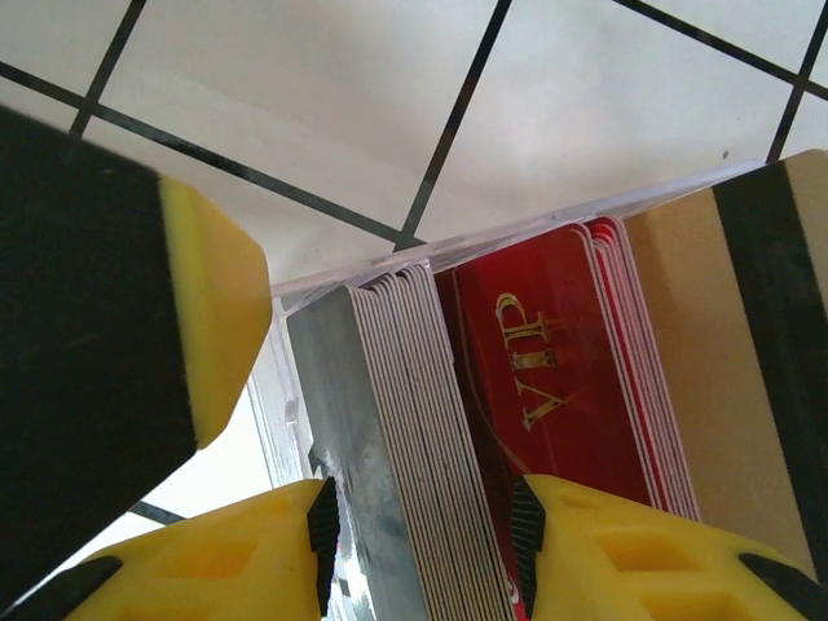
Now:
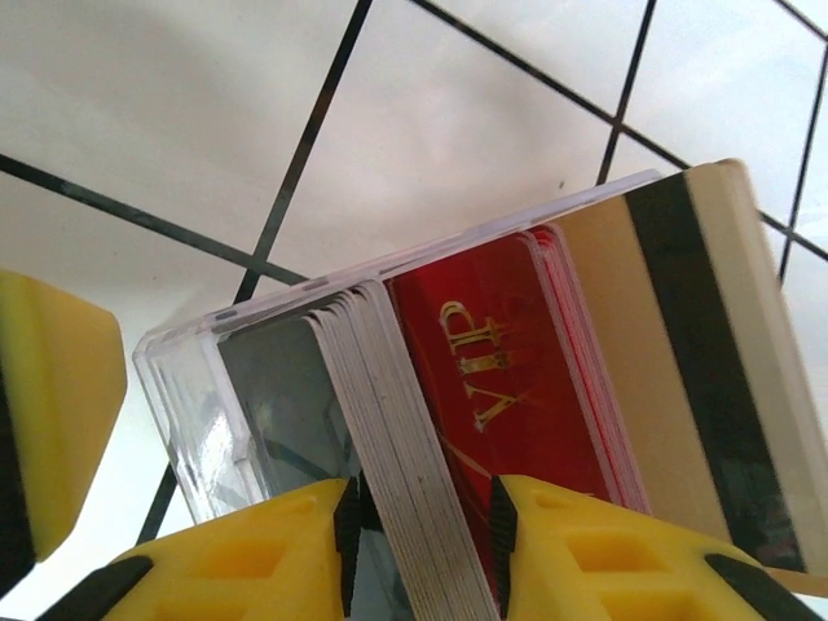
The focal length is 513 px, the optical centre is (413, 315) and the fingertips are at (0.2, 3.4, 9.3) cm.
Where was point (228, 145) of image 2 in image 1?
[380, 135]
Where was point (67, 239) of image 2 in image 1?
[251, 218]
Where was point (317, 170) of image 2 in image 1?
[460, 154]
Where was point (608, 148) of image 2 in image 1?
[788, 111]
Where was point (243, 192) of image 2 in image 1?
[393, 176]
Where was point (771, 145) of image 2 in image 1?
out of view
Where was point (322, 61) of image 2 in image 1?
[465, 58]
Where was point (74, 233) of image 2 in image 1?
[256, 212]
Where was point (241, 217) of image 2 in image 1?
[391, 198]
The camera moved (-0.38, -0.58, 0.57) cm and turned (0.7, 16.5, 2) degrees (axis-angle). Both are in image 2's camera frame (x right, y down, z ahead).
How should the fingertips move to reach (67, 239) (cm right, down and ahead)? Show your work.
Same point in image 1: (251, 218)
Lens distortion: small
Corrected for the turn = (251, 218) rotated by (-0.7, -16.5, -2) degrees = (63, 220)
Disparity in y = 220 - 239 = -19 px
Pixels from centre = 220 - 315 = -95 px
Depth = (focal length · move down - pixels from centre · move ahead) / disparity = (513 · (-0.58) - (-95) · 0.57) / (-19) = (-297.54 - (-54.15)) / (-19) = -243.39 / (-19) = 12.8 cm
Right of the camera = (x - centre x) · depth / focal length = (67 - 413) · 12.8 / 513 = -8.6 cm
Down from the camera = (y - centre y) · depth / focal length = (239 - 315) · 12.8 / 513 = -1.9 cm
Offset = (right, down, depth) - fingertips = (-8.6, -1.9, 12.8) - (0.2, 3.4, 9.3) = (-8.8, -5.3, 3.5) cm
Would the fingertips close on that exact spot? no
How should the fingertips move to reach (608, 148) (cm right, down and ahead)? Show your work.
Same point in image 1: (788, 111)
Lens distortion: small, but there's too little parallax to triangulate reliably
Depth by eye ≈ 18.8 cm
Right of the camera = (x - centre x) · depth / focal length = (608 - 413) · 18.8 / 513 = 7.1 cm
Down from the camera = (y - centre y) · depth / focal length = (148 - 315) · 18.8 / 513 = -6.1 cm
Offset = (right, down, depth) - fingertips = (7.1, -6.1, 18.8) - (0.2, 3.4, 9.3) = (6.9, -9.5, 9.5) cm
Would the fingertips close on that exact spot? no
